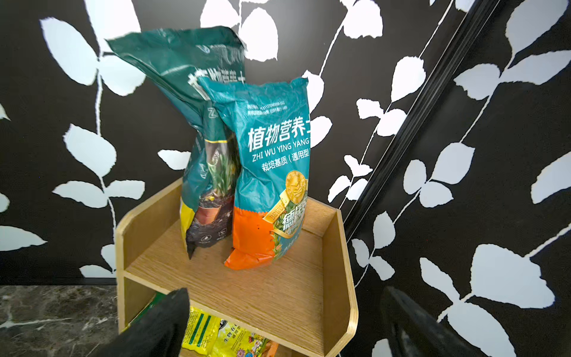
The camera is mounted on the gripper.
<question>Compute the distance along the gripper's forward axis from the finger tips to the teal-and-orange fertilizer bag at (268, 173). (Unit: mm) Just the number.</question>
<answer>207</answer>
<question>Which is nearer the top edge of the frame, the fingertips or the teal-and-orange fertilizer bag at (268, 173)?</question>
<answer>the teal-and-orange fertilizer bag at (268, 173)</answer>
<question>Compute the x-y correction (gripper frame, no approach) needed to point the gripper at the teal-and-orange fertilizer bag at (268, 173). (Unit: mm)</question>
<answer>left 23, down 30</answer>
